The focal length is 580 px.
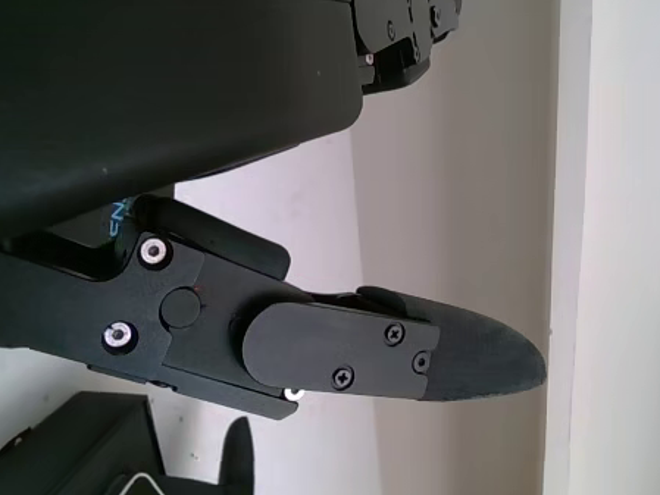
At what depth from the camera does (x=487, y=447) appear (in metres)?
0.649

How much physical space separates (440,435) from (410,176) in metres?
0.306

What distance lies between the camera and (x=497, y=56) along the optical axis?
0.500 meters

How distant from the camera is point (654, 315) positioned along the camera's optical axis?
1.670 feet

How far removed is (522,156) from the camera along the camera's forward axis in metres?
0.523

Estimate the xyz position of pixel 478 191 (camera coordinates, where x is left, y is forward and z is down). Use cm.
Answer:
(-14.0, 54.9, -5.3)

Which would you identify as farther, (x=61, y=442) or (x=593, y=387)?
(x=593, y=387)

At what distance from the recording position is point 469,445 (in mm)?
657

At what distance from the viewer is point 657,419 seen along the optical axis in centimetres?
54.1

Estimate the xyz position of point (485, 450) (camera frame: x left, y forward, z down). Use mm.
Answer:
(-174, 651, 227)

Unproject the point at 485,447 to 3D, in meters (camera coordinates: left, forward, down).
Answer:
(-0.174, 0.650, 0.224)

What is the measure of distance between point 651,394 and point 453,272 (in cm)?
20.9

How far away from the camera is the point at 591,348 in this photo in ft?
1.760

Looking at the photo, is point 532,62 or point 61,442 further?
point 532,62

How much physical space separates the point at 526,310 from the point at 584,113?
20.3 cm

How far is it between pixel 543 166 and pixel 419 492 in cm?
42.5

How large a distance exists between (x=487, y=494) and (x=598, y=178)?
39.5cm

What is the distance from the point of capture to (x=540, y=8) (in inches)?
18.63

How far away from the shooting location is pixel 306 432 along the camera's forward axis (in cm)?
51.2

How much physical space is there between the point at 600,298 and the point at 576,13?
24.2 cm
